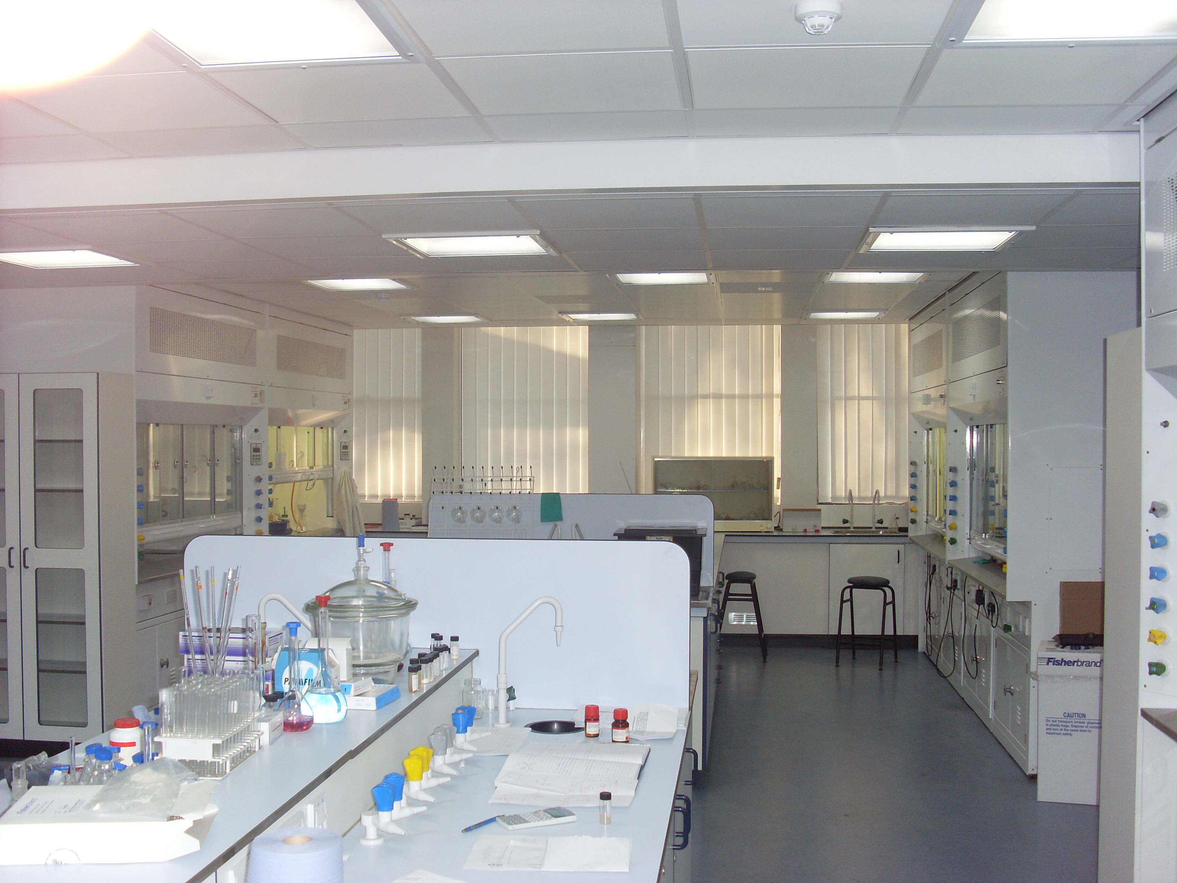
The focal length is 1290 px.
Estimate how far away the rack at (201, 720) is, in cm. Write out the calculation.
Edge pixels: (155, 739), (258, 739)
Actual size ≈ 19.0 cm
Size in the image = 258 - 155 = 103 px
Distance = focal length × actual size / size in the image = 1290 × 19.0 / 103 = 238.0 cm
